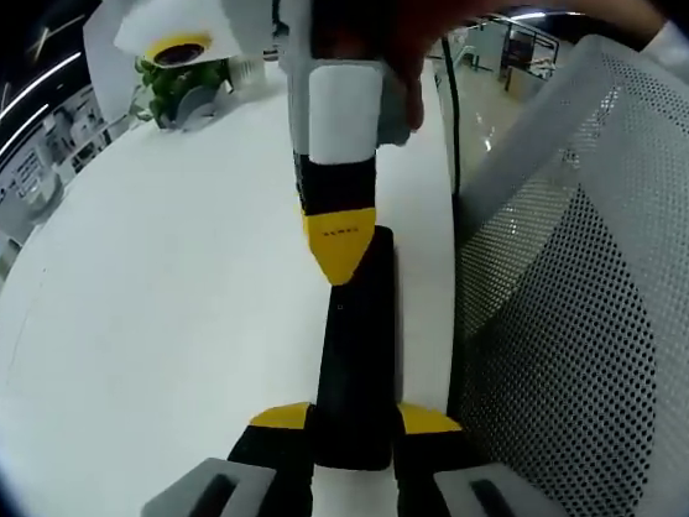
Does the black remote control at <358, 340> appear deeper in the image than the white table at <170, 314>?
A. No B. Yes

A. No

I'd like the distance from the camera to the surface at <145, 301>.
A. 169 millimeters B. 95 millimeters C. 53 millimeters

A. 169 millimeters

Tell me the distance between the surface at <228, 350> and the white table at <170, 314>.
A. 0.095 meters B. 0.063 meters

B. 0.063 meters

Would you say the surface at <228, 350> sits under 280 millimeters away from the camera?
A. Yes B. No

A. Yes

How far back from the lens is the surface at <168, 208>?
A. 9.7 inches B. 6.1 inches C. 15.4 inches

A. 9.7 inches

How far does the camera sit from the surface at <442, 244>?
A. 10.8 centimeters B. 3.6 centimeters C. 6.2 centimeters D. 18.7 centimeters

D. 18.7 centimeters

